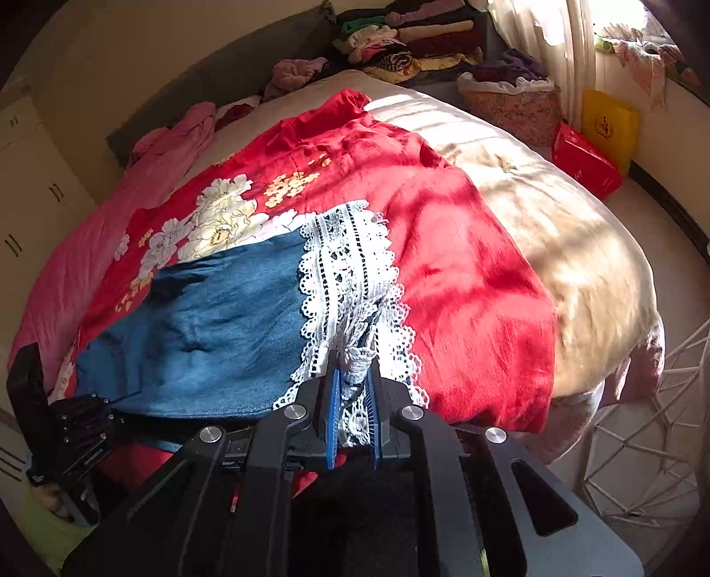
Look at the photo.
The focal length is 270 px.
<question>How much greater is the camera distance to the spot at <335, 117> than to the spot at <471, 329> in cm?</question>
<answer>~33.1 cm</answer>
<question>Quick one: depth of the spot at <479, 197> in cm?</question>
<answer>~24.9 cm</answer>
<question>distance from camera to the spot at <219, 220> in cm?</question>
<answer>~40.0 cm</answer>
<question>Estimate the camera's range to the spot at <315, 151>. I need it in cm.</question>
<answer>~43.7 cm</answer>
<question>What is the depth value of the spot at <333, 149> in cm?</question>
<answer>~40.6 cm</answer>
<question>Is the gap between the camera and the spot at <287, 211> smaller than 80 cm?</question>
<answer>yes</answer>
